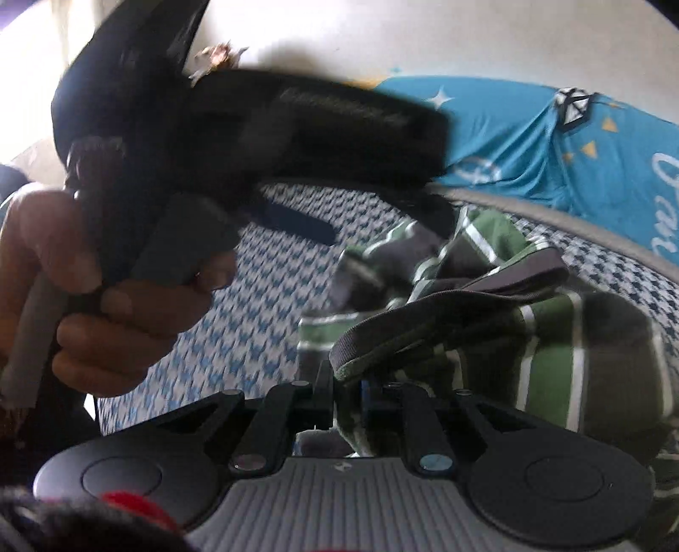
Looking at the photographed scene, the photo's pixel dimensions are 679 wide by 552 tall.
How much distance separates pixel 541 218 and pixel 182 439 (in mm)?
395

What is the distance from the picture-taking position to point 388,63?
480 millimetres

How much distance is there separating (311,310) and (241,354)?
71 mm

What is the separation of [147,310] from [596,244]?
1.296 ft

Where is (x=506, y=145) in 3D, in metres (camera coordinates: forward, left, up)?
(0.337, -0.210, 0.195)

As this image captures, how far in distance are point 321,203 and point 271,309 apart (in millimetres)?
217

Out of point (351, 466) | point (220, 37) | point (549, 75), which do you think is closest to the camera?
point (351, 466)

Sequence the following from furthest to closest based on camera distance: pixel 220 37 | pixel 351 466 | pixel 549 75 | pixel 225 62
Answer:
1. pixel 220 37
2. pixel 225 62
3. pixel 549 75
4. pixel 351 466

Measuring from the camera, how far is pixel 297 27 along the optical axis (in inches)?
22.18

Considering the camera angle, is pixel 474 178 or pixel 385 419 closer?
pixel 385 419

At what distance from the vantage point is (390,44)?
1.477ft

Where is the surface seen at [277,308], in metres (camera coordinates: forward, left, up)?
(0.287, 0.060, -0.010)

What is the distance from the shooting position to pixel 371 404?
0.09m

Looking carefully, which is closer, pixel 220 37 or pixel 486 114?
pixel 486 114

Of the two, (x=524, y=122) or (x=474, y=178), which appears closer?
(x=524, y=122)

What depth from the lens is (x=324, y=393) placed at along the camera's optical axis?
99 mm

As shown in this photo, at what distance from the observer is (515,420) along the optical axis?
69 mm

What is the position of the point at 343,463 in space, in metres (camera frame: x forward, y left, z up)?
(0.057, 0.000, -0.033)

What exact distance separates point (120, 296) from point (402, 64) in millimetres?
597

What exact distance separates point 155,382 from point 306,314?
14.7cm

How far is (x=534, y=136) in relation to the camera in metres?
0.30

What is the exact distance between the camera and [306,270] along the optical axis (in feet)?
1.07

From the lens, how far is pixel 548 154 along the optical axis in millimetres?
297
